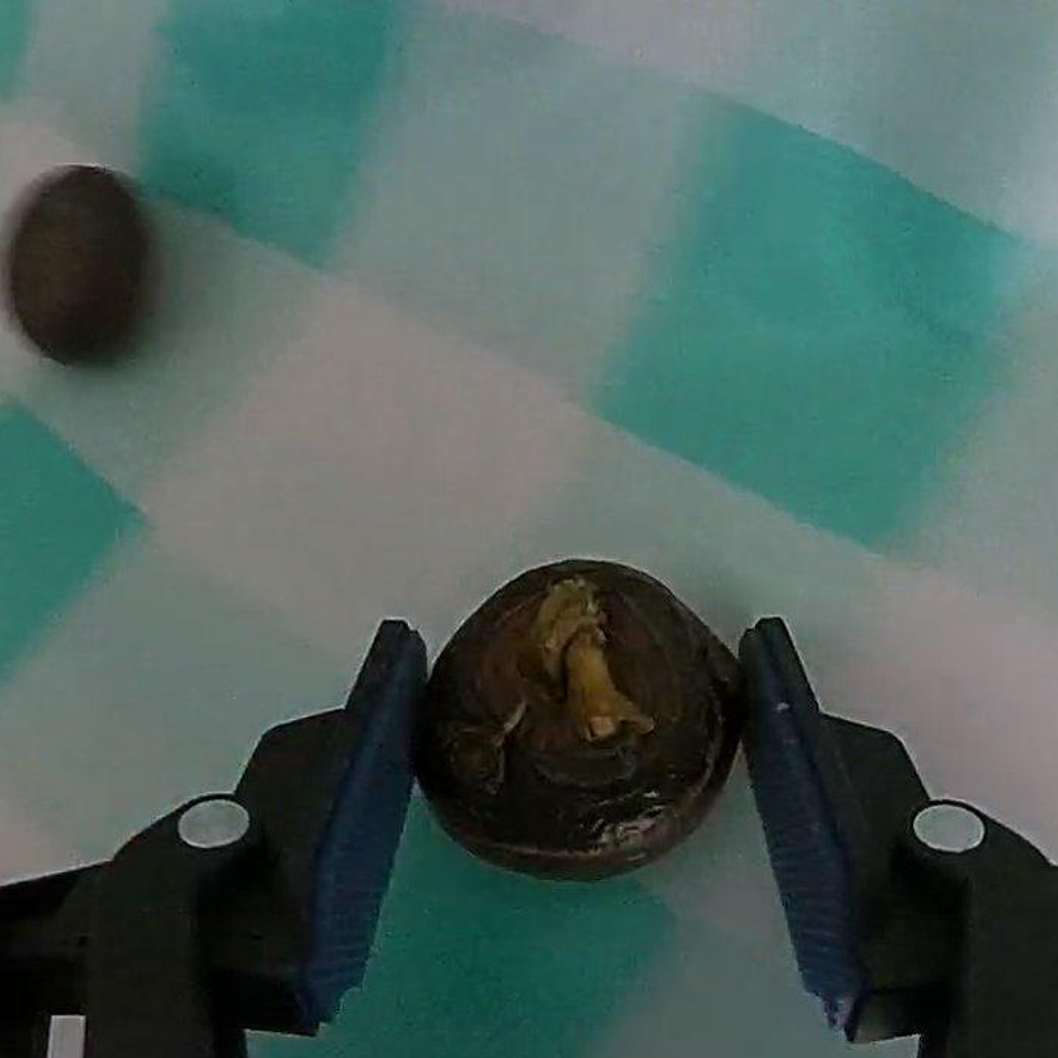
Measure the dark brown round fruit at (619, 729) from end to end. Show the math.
True size ≈ 3.7 cm
Endpoints: (430, 682), (729, 757)
Size in pixels = √((729 − 430)² + (757 − 682)²) = 308 px
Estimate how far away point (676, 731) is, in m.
0.102
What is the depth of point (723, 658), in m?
0.111
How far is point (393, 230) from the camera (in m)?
0.162
